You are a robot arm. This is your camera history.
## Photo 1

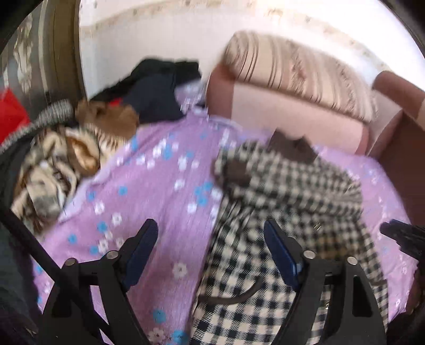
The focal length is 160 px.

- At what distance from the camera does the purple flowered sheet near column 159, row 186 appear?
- The depth at the purple flowered sheet near column 159, row 186 is 0.343 m.
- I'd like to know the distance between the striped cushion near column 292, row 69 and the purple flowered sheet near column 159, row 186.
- The real-world distance between the striped cushion near column 292, row 69 and the purple flowered sheet near column 159, row 186 is approximately 0.603 m.
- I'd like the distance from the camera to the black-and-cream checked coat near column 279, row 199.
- The distance from the camera to the black-and-cream checked coat near column 279, row 199 is 0.302 m.
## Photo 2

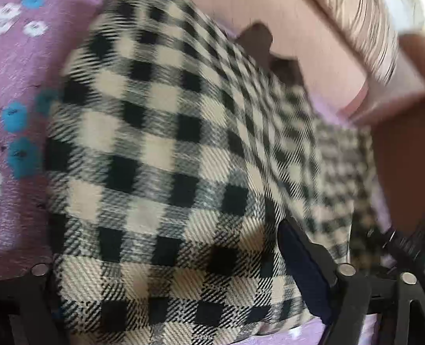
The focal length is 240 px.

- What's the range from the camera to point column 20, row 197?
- Point column 20, row 197 has a depth from the camera of 0.089 m.
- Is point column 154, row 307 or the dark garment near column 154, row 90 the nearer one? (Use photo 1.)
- Weighing point column 154, row 307 against the dark garment near column 154, row 90 for camera distance, the nearer is point column 154, row 307.
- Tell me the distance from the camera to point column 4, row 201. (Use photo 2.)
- Measured from the camera, point column 4, row 201 is 0.082 m away.
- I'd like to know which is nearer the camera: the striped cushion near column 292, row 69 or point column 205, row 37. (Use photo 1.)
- Comparing the striped cushion near column 292, row 69 with point column 205, row 37, the nearer to the camera is the striped cushion near column 292, row 69.
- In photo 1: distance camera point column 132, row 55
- The z-distance from the camera to point column 132, row 55 is 0.655 m.
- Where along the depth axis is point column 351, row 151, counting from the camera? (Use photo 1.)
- Seen from the camera, point column 351, row 151 lies at a depth of 0.563 m.
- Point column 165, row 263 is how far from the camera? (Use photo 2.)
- Along the camera's viewing axis, point column 165, row 263 is 0.091 m out.
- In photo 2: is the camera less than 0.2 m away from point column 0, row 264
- Yes.
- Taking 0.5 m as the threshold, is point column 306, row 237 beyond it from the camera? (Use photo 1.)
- No.
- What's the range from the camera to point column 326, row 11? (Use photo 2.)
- Measured from the camera, point column 326, row 11 is 0.398 m away.
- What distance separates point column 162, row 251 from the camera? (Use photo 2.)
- The depth at point column 162, row 251 is 0.090 m.
